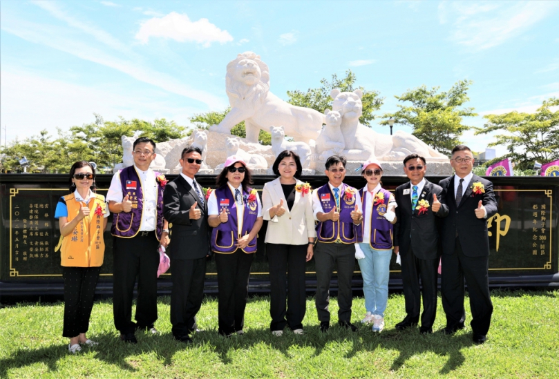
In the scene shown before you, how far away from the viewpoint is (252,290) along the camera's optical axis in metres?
5.07

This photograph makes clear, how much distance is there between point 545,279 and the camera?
5.32 metres

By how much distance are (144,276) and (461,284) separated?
115 inches

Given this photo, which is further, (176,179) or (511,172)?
(511,172)

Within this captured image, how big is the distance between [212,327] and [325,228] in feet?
4.84

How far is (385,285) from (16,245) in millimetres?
4396

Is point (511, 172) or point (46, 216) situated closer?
point (46, 216)

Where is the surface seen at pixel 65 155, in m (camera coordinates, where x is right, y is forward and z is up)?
(-12.07, 21.98, 1.91)

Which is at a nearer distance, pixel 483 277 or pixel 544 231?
pixel 483 277

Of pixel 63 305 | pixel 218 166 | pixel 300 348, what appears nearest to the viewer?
pixel 300 348

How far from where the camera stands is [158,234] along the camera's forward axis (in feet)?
11.3

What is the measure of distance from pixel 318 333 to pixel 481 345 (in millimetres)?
1428

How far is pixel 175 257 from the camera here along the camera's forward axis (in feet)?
11.1

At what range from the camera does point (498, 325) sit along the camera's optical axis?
13.0 feet

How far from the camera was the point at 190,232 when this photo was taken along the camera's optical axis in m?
3.36

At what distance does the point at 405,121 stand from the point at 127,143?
64.9 ft

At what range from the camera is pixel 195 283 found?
3.51 m

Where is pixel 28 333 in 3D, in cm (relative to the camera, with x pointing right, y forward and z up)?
(-239, 370, -138)

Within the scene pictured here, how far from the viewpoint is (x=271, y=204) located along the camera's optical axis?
3523mm

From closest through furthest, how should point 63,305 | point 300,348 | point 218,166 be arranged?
point 300,348 < point 63,305 < point 218,166

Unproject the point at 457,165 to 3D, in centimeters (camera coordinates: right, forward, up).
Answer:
(162, 356, 22)

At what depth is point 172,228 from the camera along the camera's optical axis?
135 inches

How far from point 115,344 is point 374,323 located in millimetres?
2351
